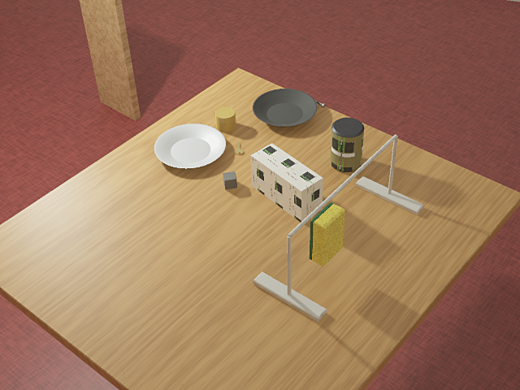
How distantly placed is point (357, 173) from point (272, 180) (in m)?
0.230

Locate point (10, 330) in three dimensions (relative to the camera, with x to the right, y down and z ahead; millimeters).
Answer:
(-798, 432, 2415)

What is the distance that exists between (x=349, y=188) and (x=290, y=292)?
1.167ft

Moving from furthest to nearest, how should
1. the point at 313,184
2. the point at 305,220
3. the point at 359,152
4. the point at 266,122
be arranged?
the point at 266,122, the point at 359,152, the point at 313,184, the point at 305,220

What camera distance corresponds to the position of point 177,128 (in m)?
1.883

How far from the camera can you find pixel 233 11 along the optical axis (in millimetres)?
3907

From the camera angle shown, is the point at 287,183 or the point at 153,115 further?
the point at 153,115

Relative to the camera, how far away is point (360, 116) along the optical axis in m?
3.206

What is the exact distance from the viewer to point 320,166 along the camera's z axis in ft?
5.857

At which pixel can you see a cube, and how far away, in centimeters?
[230, 180], 171.8 centimeters

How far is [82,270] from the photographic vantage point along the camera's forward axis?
1563mm

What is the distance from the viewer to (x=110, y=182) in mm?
1766

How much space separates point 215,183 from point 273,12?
2329 mm

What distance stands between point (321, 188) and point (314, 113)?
33.2cm

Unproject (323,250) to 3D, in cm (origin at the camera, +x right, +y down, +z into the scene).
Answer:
(12.2, 10.6, 144.7)

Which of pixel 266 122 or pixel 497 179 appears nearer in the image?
pixel 266 122

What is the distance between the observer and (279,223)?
1647 mm

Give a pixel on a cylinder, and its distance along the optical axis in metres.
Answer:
(225, 119), 1.867 metres

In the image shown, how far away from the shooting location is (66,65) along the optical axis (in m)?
3.572
